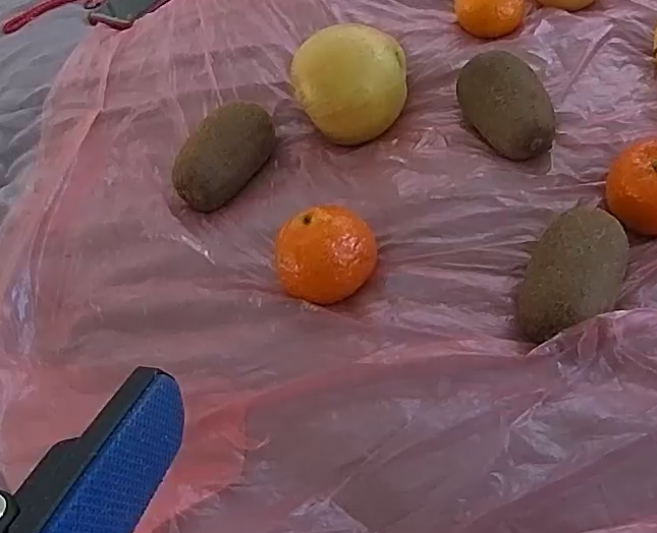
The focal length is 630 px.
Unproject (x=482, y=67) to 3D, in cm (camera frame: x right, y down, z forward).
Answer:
(7.9, -10.4, 30.9)

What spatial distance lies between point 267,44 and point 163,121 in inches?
3.39

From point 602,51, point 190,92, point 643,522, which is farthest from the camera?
point 190,92

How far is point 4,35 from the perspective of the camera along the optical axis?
1.708 feet

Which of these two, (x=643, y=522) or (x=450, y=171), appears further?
(x=450, y=171)

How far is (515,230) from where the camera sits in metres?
0.268

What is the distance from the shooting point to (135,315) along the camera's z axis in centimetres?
28.2

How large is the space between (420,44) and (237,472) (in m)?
0.273

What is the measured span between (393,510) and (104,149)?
0.271m

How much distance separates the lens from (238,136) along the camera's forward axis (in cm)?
33.0

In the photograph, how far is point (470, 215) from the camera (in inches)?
10.93

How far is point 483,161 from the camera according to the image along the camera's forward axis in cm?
30.2

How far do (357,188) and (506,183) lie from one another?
0.073m

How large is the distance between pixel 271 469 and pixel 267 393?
3.2cm

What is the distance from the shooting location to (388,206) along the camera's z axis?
29.3cm

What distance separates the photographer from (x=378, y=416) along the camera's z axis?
0.222 meters

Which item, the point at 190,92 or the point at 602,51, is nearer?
the point at 602,51

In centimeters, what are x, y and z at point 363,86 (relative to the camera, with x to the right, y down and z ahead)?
(1.6, -9.1, 31.0)

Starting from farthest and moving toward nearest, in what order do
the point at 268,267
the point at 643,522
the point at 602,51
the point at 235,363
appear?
the point at 602,51
the point at 268,267
the point at 235,363
the point at 643,522

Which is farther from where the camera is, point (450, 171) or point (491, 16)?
point (491, 16)

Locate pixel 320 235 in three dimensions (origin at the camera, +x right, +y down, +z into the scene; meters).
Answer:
(-0.003, -0.013, 0.263)

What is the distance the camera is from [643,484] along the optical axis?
0.594 ft

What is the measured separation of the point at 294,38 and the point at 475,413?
27.5cm
